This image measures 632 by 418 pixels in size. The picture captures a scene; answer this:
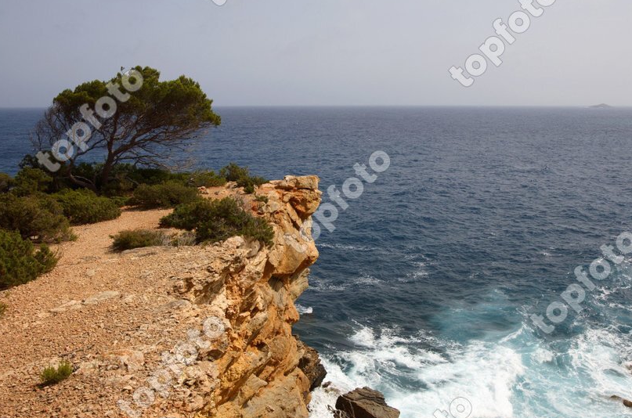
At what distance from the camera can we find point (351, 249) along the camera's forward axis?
119ft

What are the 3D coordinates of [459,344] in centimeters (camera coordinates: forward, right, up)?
(2379, 808, -765)

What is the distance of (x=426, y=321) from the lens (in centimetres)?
2605

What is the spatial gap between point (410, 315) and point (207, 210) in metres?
15.4

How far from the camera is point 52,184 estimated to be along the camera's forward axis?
22760 mm

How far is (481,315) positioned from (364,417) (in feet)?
37.8

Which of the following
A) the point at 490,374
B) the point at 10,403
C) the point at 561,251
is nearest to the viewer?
the point at 10,403

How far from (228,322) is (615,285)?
28.7 m

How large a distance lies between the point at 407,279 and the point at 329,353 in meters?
9.50

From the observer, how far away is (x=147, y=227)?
18.2 metres

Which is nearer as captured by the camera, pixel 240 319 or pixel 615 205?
pixel 240 319

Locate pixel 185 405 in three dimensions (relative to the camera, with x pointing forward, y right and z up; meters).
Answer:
(9.14, -2.68, -4.07)

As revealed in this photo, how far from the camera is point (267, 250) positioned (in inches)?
661

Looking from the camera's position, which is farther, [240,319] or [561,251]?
[561,251]

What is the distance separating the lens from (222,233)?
16184 mm

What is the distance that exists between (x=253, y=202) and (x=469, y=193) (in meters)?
39.0

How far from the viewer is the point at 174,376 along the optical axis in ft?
31.7

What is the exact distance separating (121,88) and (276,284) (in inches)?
505

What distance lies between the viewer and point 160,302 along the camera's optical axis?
39.9ft

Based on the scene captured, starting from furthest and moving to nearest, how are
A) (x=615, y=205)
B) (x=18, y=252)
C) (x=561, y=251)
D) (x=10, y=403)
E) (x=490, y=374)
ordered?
(x=615, y=205), (x=561, y=251), (x=490, y=374), (x=18, y=252), (x=10, y=403)

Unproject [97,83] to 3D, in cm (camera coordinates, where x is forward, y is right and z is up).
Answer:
(2269, -1103, 638)

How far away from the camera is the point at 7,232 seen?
583 inches

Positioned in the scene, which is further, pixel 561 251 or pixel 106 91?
pixel 561 251
